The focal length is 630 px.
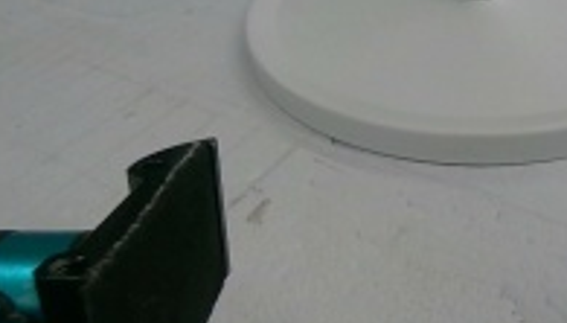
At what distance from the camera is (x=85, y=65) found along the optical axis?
0.974 feet

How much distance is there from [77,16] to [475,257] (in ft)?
0.83

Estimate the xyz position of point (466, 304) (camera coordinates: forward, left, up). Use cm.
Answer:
(15.9, -4.7, -3.7)

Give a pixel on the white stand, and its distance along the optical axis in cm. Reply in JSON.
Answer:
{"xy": [492, 30], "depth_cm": 23.8}

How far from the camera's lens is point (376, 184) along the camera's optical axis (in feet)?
0.66

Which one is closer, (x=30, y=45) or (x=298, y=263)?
(x=298, y=263)

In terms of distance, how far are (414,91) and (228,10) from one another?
13.2 centimetres

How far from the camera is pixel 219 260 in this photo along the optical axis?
10.5 centimetres

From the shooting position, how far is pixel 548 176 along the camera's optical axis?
187 mm

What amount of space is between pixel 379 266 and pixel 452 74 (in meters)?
0.08

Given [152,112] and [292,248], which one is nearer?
[292,248]

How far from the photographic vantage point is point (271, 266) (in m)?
0.18

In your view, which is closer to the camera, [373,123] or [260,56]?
[373,123]

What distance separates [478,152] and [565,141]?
28 mm

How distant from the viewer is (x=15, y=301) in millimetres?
78

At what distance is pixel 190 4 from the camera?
1.078 feet

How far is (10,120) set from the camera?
0.27 m

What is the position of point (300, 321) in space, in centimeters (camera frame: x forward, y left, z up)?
(16.7, -0.5, -4.2)
